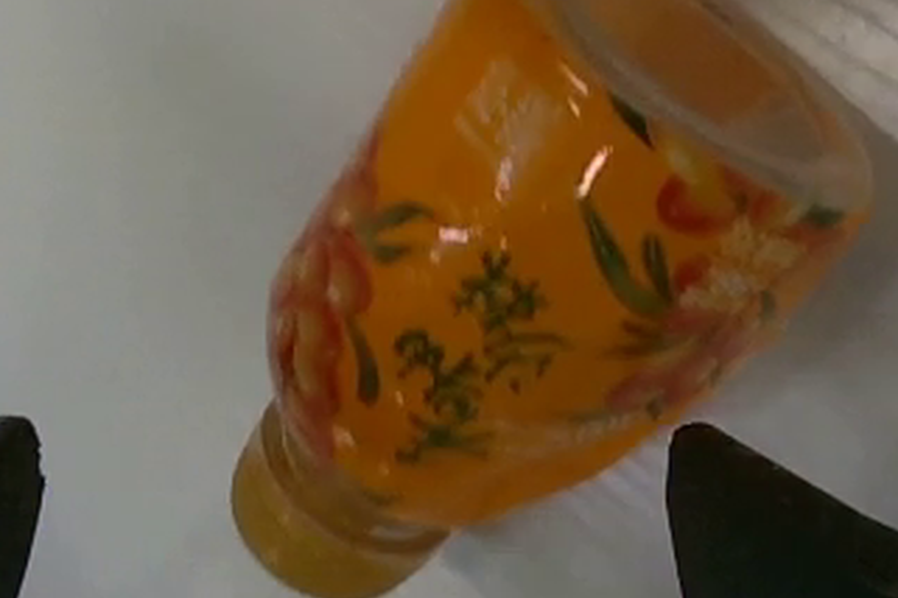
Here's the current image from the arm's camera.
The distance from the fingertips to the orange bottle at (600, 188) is 0.049 m.
